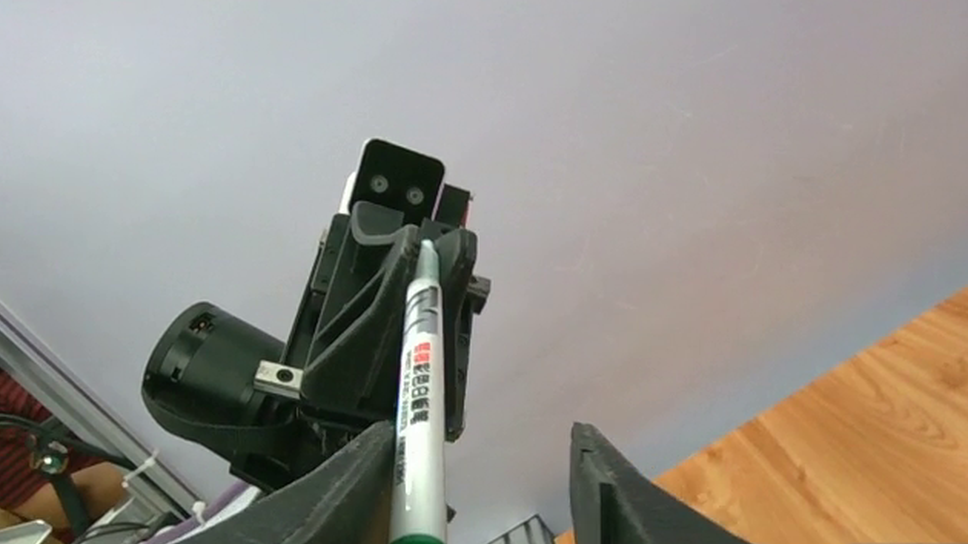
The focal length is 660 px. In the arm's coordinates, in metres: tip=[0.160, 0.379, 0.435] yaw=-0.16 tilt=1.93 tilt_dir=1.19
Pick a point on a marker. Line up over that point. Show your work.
Marker: at (418, 512)
Going straight down, the gripper lands at: (484, 440)
Gap right in the image ≈ -0.007 m
Gap up in the image ≈ -0.032 m
Image right, in the arm's axes = (cos(yaw), sin(yaw)) = (cos(-0.16), sin(-0.16)) = (0.987, -0.159)
Image up, in the arm's axes = (-sin(yaw), cos(yaw)) = (0.159, 0.987)
Move = gap right × image right + gap up × image up = -0.007 × (0.987, -0.159) + (-0.032) × (0.159, 0.987) = (-0.012, -0.030) m
Goal = tip + move = (0.160, 0.379) + (-0.012, -0.030) = (0.148, 0.349) m
Length of the move = √((-0.012)² + (-0.030)²) = 0.032 m
Lined up before the move (within 0.02 m)? 0.032 ≥ 0.02, so no
